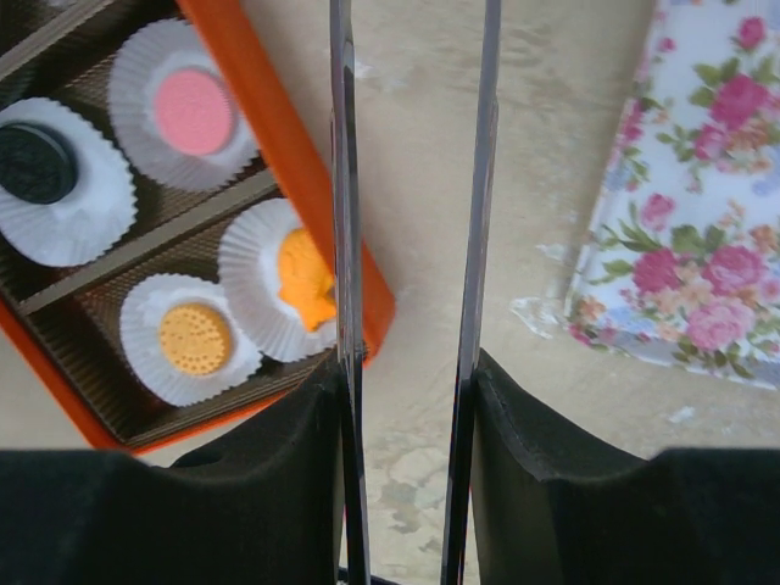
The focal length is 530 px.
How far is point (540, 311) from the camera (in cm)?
31.2
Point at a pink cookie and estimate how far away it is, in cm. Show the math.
Location: (194, 115)
Opposite edges: (174, 74), (213, 152)
Size in the image = √((213 - 174)² + (152 - 74)²) = 87 px
Physical size ≈ 4.4 cm
Depth = focal length · physical size / size in the image = 530 · 4.4 / 87 = 26.8 cm
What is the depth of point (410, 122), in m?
0.283
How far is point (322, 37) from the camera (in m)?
0.273
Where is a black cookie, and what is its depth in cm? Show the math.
Location: (29, 157)
Opposite edges: (4, 188), (58, 134)
Size in the image = √((58 - 4)² + (188 - 134)²) = 76 px
Physical size ≈ 4.5 cm
Depth = focal length · physical size / size in the image = 530 · 4.5 / 76 = 31.4 cm
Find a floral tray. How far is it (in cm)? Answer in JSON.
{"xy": [733, 287], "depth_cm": 28.9}
